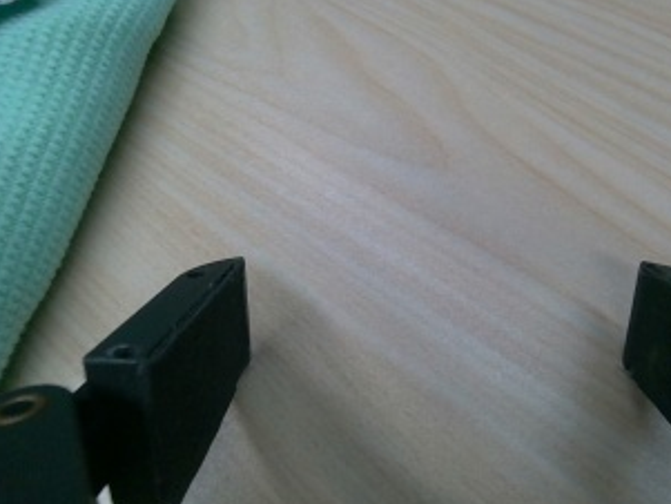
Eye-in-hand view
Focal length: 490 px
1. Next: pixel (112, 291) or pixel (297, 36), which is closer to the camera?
pixel (112, 291)
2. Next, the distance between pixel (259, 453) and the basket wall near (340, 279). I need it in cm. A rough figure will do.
not in this picture
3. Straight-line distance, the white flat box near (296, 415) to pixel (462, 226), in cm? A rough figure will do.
not found
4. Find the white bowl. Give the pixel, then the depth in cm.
not in this picture
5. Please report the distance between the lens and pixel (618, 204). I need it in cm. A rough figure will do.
11 cm
